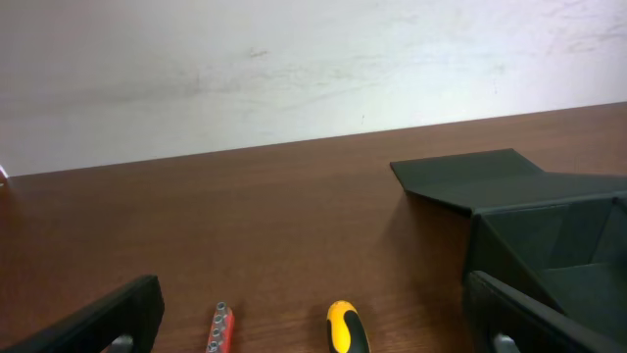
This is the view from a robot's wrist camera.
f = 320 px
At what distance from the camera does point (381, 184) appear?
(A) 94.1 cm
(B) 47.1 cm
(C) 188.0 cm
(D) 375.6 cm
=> (B) 47.1 cm
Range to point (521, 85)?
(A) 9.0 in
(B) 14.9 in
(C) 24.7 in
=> (C) 24.7 in
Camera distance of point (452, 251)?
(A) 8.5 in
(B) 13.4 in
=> (B) 13.4 in
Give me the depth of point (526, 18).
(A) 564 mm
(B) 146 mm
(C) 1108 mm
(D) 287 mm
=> (A) 564 mm
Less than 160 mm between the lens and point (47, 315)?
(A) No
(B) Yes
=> (A) No
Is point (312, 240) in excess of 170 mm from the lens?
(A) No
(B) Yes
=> (B) Yes
